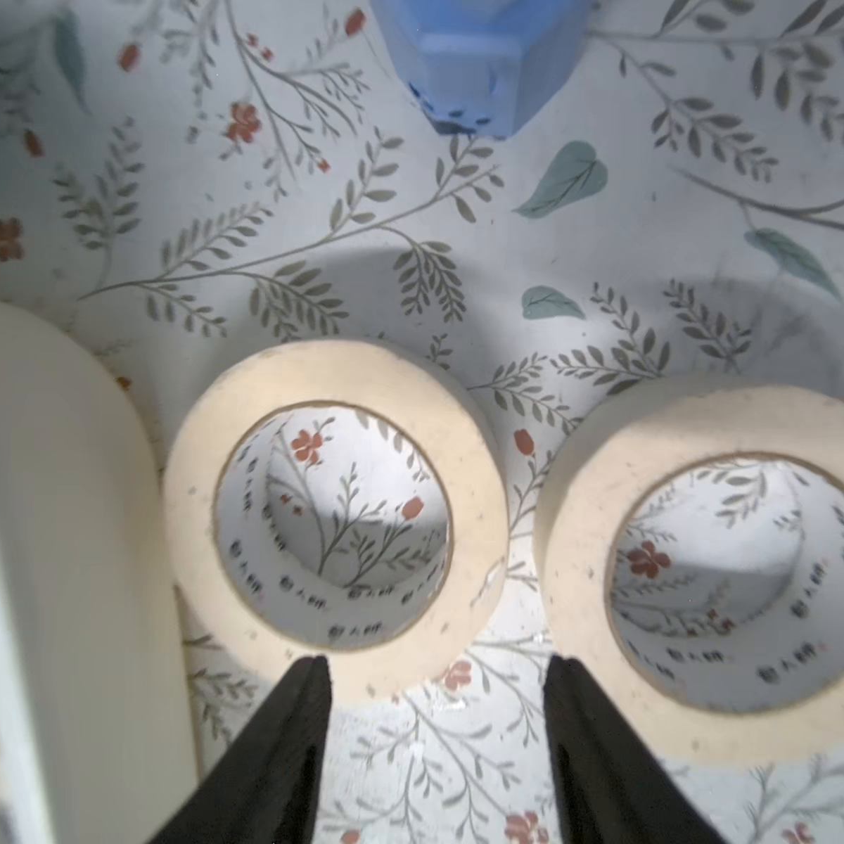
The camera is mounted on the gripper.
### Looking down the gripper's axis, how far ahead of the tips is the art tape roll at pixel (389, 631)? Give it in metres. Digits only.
0.051

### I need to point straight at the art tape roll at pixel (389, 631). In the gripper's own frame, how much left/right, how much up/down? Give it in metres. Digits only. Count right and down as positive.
-0.020, 0.046

